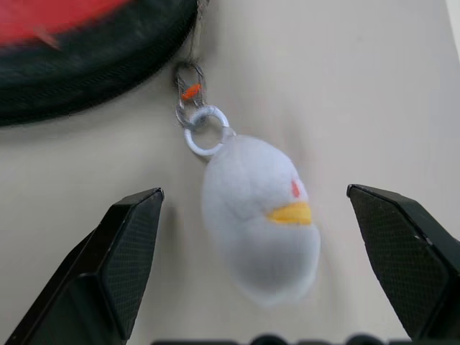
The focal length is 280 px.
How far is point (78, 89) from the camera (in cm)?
10.0
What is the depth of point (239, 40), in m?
0.137
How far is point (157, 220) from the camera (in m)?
0.095
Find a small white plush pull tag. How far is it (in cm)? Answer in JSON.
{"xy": [266, 237], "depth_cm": 9.3}
